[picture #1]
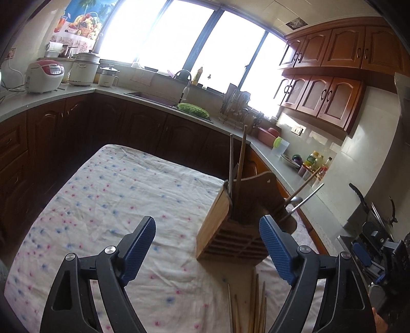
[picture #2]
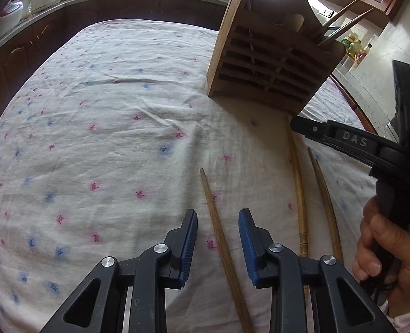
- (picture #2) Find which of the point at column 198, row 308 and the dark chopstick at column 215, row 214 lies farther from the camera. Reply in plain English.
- Measured from the camera, the farther of the point at column 198, row 308 and the dark chopstick at column 215, row 214 is the dark chopstick at column 215, row 214.
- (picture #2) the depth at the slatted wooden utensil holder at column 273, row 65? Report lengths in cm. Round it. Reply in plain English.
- The camera sees the slatted wooden utensil holder at column 273, row 65 at a depth of 18cm.
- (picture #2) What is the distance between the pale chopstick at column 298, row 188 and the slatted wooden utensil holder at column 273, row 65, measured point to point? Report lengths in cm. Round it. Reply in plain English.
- The distance separating the pale chopstick at column 298, row 188 and the slatted wooden utensil holder at column 273, row 65 is roughly 15cm.
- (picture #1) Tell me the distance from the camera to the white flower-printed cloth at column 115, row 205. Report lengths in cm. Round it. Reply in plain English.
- Measured from the camera, the white flower-printed cloth at column 115, row 205 is 30cm away.
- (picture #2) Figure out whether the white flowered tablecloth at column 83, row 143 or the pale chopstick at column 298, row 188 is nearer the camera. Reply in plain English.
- Of the pale chopstick at column 298, row 188 and the white flowered tablecloth at column 83, row 143, the shallower in depth is the white flowered tablecloth.
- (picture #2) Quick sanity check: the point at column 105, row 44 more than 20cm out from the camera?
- Yes.
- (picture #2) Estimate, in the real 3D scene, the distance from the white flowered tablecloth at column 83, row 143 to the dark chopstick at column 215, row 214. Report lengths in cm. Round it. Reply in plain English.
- The Euclidean distance from the white flowered tablecloth at column 83, row 143 to the dark chopstick at column 215, row 214 measures 14cm.
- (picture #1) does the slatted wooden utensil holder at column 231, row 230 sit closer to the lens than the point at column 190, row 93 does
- Yes.
